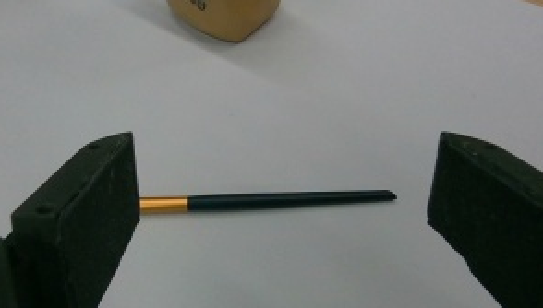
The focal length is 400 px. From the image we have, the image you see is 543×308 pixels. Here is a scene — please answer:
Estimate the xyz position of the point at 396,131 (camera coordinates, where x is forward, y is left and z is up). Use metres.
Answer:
(0.242, -0.074, 0.013)

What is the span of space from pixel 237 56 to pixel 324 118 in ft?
0.247

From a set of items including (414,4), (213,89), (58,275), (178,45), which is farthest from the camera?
(414,4)

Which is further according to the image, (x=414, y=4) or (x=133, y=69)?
(x=414, y=4)

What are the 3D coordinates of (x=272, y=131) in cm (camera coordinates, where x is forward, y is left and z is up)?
(23.5, 0.0, 1.3)

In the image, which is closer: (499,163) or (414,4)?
(499,163)

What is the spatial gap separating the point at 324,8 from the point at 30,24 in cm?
21.8

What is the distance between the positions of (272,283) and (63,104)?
0.533ft

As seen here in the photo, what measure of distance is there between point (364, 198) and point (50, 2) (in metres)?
0.268

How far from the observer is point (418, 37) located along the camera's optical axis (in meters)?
0.293

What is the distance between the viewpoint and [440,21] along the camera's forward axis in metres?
0.306

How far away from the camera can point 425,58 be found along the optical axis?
0.920ft

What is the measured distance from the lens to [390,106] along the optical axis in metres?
0.253

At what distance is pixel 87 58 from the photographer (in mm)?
259

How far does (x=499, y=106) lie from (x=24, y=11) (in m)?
0.336

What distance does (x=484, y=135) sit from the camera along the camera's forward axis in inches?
9.64

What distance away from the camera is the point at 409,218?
0.210m

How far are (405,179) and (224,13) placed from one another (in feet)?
0.488

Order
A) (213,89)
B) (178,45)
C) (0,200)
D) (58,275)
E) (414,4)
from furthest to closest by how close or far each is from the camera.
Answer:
(414,4), (178,45), (213,89), (0,200), (58,275)

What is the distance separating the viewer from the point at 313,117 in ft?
0.798

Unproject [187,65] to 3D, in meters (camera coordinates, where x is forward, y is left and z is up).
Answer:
(0.261, 0.056, 0.059)

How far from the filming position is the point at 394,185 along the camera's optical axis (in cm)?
22.1

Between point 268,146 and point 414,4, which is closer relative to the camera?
point 268,146
